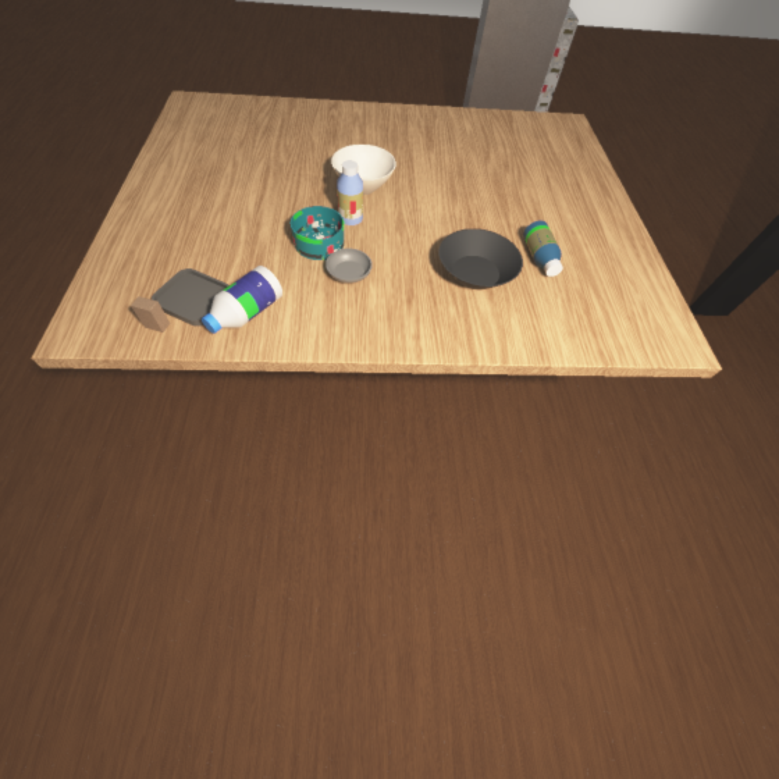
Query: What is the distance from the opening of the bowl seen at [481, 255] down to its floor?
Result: approx. 0.038 metres
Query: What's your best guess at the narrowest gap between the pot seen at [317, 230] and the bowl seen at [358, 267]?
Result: approx. 0.011 metres
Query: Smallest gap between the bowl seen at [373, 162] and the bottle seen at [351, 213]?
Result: approx. 0.016 metres
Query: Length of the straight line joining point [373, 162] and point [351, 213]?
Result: approx. 0.184 metres
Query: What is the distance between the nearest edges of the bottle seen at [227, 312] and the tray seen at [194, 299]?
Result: approx. 0.011 metres
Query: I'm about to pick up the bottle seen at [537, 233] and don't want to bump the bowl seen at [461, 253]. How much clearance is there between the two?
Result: approx. 0.042 metres
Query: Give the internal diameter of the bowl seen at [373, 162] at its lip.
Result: approx. 0.131 metres
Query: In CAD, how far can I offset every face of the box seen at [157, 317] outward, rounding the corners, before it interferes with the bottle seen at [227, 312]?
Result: approx. 0.068 metres
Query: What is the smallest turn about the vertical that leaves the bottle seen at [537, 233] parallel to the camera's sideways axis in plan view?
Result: approx. 82 deg
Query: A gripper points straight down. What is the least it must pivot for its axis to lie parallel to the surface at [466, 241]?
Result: approx. 40 deg
